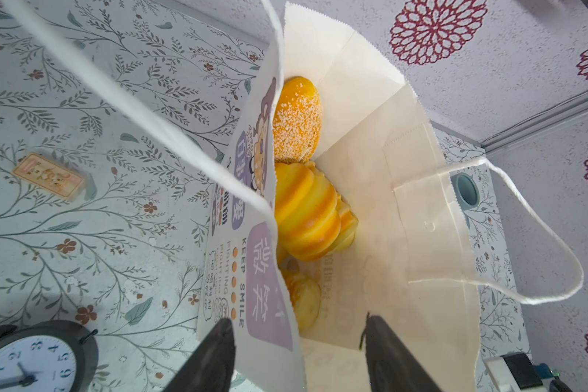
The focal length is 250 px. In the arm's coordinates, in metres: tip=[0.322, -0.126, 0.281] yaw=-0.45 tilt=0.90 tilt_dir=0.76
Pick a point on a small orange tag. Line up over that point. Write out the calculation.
Small orange tag: pixel (36, 170)
Going straight down, the gripper lands at: (249, 314)
Offset right in the image: about -0.212 m
Offset up in the image: about 0.134 m
Image right, in the arm's axes = (cos(yaw), sin(yaw)) = (cos(-0.45), sin(-0.45)) = (0.900, -0.435)
Image up, in the arm's axes = (-sin(yaw), cos(yaw)) = (0.435, 0.900)
Move = offset right * image right + offset up * image up = -0.212 * (0.900, -0.435) + 0.134 * (0.435, 0.900) = (-0.133, 0.213) m
Goal = tip + move = (0.322, -0.126) + (-0.133, 0.213) = (0.189, 0.087) m
Length of the move = sqrt((-0.133)^2 + 0.213^2) = 0.251 m
Lined up already (within 0.02 m)? 0.251 >= 0.02, so no
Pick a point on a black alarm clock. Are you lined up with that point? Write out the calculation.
Black alarm clock: pixel (34, 365)
Going straight down, the gripper lands at: (249, 314)
Offset right in the image: about -0.157 m
Offset up in the image: about -0.048 m
Image right, in the arm's axes = (cos(yaw), sin(yaw)) = (cos(-0.45), sin(-0.45)) = (0.900, -0.435)
Image up, in the arm's axes = (-sin(yaw), cos(yaw)) = (0.435, 0.900)
Move = offset right * image right + offset up * image up = -0.157 * (0.900, -0.435) + (-0.048) * (0.435, 0.900) = (-0.162, 0.025) m
Goal = tip + move = (0.322, -0.126) + (-0.162, 0.025) = (0.160, -0.101) m
Length of the move = sqrt((-0.162)^2 + 0.025^2) = 0.164 m
Lined up (within 0.02 m)? 0.164 >= 0.02, so no
